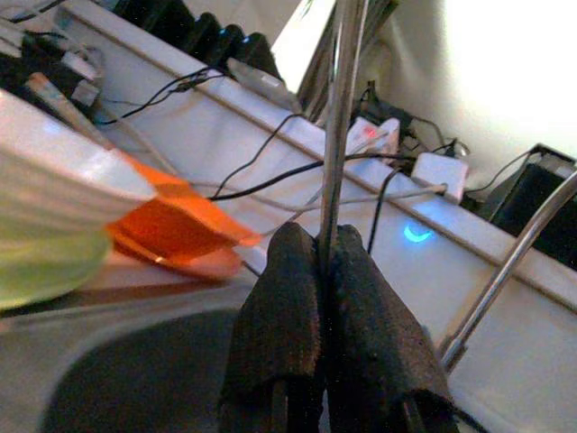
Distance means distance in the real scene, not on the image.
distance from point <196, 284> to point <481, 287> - 36.5cm
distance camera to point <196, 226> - 33.4cm
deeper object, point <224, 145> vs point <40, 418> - point <224, 145>
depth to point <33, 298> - 17.3cm
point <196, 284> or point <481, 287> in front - point <196, 284>
